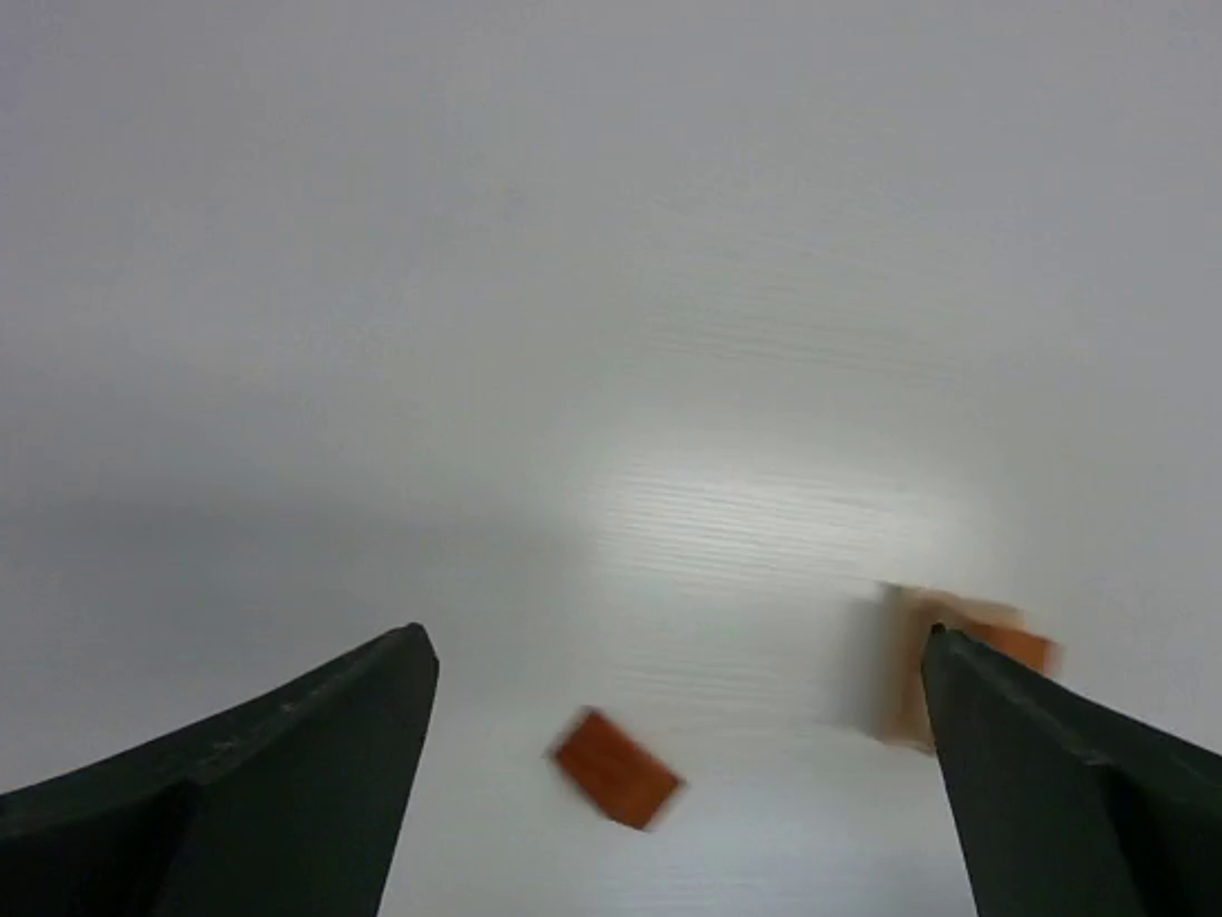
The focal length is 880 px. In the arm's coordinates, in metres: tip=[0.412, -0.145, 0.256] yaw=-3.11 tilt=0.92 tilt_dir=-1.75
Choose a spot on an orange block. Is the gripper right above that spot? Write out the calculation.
Orange block: pixel (623, 779)
Where the gripper would land: (550, 592)
Gap right in the image ≈ 0.032 m
Gap up in the image ≈ -0.086 m
Image right, in the arm's axes = (cos(yaw), sin(yaw)) = (cos(-3.11), sin(-3.11)) = (-1.000, -0.032)
Image up, in the arm's axes = (-sin(yaw), cos(yaw)) = (0.032, -1.000)
Move = gap right * image right + gap up * image up = 0.032 * (-1.000, -0.032) + (-0.086) * (0.032, -1.000) = (-0.035, 0.085) m
Target = tip + move = (0.412, -0.145) + (-0.035, 0.085) = (0.377, -0.060) m
Length of the move = sqrt((-0.035)^2 + 0.085^2) = 0.092 m
Lined up (within 0.02 m)? 0.092 >= 0.02, so no
